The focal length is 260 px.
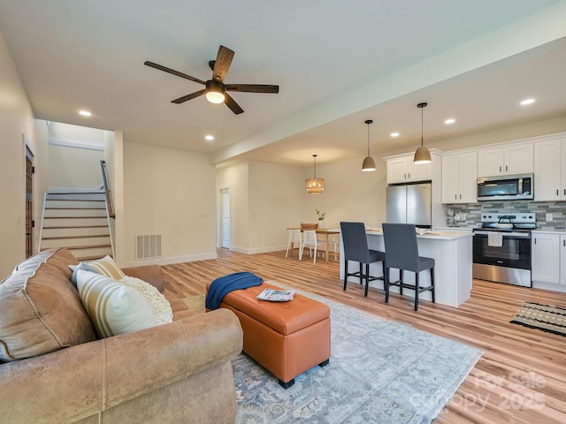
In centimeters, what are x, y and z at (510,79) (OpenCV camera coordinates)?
(252, -147, 288)

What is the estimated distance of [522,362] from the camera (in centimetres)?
209

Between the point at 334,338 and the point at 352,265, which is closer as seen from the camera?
the point at 334,338

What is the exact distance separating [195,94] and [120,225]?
322 centimetres

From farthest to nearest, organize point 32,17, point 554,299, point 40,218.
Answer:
point 40,218
point 554,299
point 32,17

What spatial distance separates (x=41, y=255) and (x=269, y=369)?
171cm

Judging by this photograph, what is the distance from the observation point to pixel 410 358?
2.15 meters

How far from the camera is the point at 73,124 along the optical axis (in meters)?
4.71

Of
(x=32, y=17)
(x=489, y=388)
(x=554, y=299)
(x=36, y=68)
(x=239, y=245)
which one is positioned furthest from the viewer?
(x=239, y=245)

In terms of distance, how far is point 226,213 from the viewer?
8.69m

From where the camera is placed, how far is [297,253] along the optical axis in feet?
24.3

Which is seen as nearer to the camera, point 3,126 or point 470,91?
point 3,126

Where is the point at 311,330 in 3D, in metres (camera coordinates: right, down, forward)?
(0.21, 0.87, 1.91)

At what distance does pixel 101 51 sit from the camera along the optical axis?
257 cm

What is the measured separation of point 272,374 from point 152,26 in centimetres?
299

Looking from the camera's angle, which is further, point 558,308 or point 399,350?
point 558,308

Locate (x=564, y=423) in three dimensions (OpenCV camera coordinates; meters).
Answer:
(1.63, 1.23, 1.51)

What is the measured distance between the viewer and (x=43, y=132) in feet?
18.2

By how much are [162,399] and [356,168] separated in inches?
266

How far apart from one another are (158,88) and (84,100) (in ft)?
4.15

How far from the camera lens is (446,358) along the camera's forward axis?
7.02ft

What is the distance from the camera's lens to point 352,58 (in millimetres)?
2674

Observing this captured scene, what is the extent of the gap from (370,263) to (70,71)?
4.55 metres
